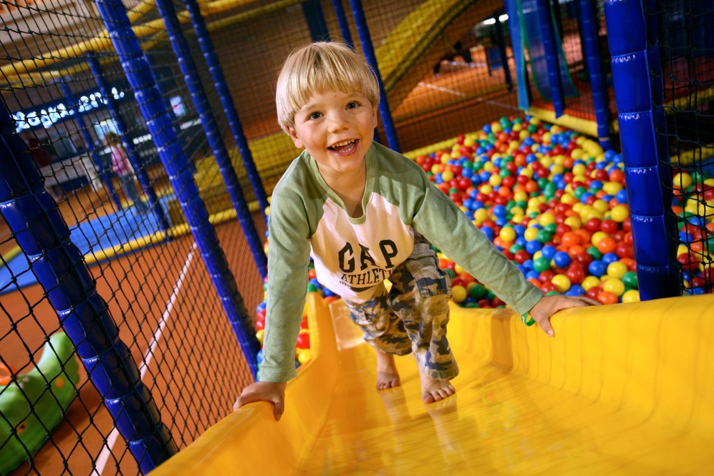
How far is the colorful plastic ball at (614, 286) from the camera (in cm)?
203.1
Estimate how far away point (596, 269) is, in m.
2.205
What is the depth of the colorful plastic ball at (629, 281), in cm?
206.1
